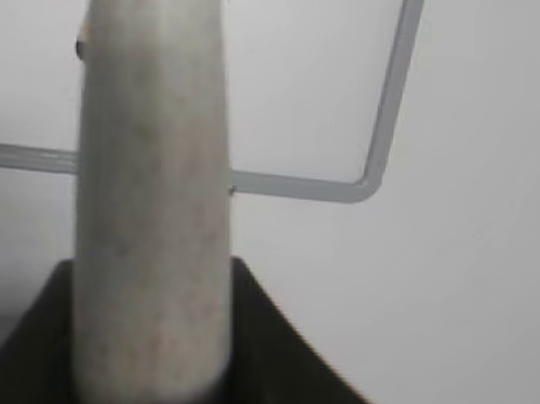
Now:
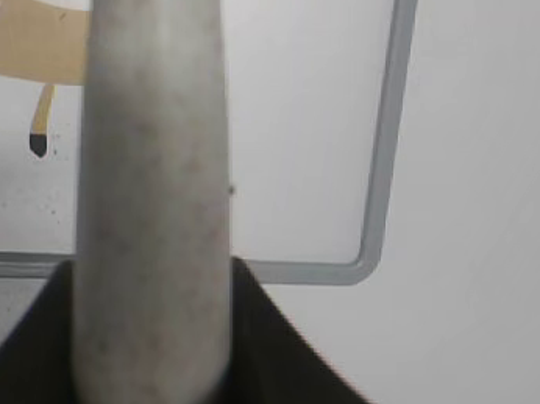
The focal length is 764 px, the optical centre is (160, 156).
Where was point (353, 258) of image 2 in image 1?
[357, 177]
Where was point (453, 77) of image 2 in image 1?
[464, 14]
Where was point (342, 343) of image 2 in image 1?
[344, 254]
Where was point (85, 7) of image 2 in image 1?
out of view
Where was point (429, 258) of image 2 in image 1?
[429, 181]
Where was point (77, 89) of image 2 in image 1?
hidden
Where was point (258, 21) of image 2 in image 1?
out of view
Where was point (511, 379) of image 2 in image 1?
[493, 298]
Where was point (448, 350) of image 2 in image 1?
[439, 267]
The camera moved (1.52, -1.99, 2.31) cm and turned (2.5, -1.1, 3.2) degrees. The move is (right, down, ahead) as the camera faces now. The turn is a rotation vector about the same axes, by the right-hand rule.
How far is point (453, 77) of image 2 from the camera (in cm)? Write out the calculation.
In image 1: (464, 14)
Lens distortion: small
Corrected for the turn = (464, 14) rotated by (-2.5, 1.1, -3.2) degrees = (471, 30)
Disparity in y = 30 - 77 = -47 px
Pixels from centre = 30 - 156 = -126 px
Depth = (focal length · move down - pixels from centre · move ahead) / disparity = (764 · (-1.99) - (-126) · 2.31) / (-47) = (-1520.36 - (-291.06)) / (-47) = -1229.3 / (-47) = 26.2 cm
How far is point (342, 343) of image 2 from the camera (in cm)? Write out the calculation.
In image 1: (344, 254)
Lens distortion: small
Corrected for the turn = (344, 254) rotated by (-2.5, 1.1, -3.2) degrees = (367, 278)
Disparity in y = 278 - 343 = -65 px
Pixels from centre = 278 - 156 = 122 px
Depth = (focal length · move down - pixels from centre · move ahead) / disparity = (764 · (-1.99) - 122 · 2.31) / (-65) = (-1520.36 - 281.82) / (-65) = -1802.18 / (-65) = 27.7 cm
